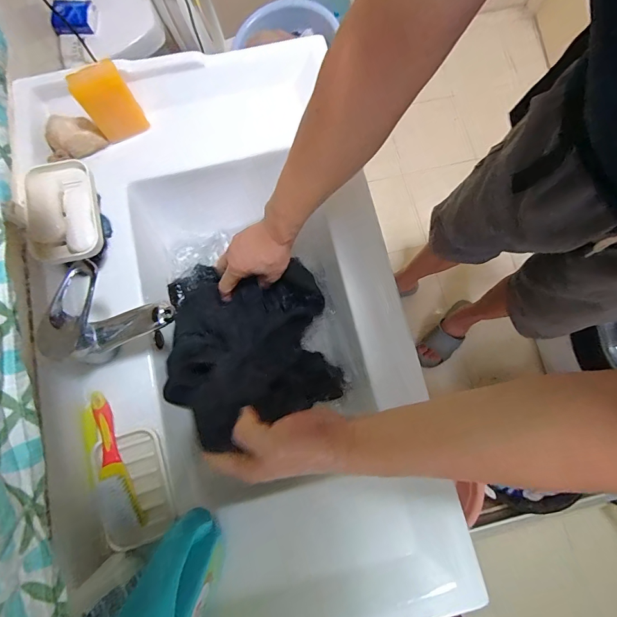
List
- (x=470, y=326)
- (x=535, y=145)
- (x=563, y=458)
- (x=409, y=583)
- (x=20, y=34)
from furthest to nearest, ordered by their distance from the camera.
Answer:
(x=470, y=326) → (x=20, y=34) → (x=535, y=145) → (x=409, y=583) → (x=563, y=458)

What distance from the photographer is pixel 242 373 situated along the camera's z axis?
1.704 feet

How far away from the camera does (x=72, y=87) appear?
46.9 cm

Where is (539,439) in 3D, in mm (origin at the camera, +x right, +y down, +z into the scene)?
(167, 95, 265)

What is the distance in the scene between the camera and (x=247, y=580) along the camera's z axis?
45.0cm

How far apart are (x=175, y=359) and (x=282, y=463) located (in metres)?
0.271

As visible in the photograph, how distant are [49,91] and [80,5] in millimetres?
293

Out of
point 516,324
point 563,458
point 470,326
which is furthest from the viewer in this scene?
point 470,326

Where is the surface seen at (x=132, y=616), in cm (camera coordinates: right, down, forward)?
(-14.9, 26.0, 30.9)

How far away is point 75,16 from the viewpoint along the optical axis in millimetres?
678

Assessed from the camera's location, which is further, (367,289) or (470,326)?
(470,326)

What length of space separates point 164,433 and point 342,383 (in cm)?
25.8

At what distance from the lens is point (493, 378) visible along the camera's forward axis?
1.293 metres

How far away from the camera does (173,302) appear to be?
0.591m

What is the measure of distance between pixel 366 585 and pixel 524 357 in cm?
107.1

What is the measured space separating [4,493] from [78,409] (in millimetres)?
331

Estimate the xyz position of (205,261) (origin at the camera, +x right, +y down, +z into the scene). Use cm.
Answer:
(-17.5, -8.0, 62.2)

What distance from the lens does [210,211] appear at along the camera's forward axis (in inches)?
23.95

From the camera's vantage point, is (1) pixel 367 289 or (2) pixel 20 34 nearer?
(1) pixel 367 289

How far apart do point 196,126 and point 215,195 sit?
11.0 centimetres

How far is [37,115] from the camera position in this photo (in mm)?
546

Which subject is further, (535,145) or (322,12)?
(322,12)

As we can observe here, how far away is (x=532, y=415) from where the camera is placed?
0.916 feet
